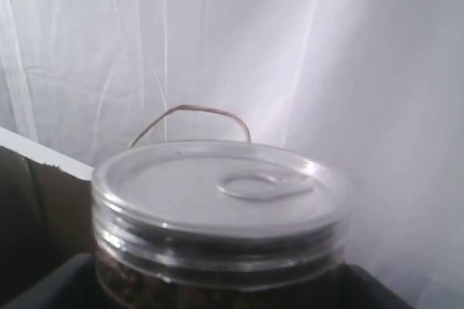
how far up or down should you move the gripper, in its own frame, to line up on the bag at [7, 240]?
5.0 cm down
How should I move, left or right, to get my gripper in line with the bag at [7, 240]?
left
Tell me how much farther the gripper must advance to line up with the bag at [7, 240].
12.3 cm
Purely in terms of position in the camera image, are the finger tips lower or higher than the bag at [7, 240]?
lower
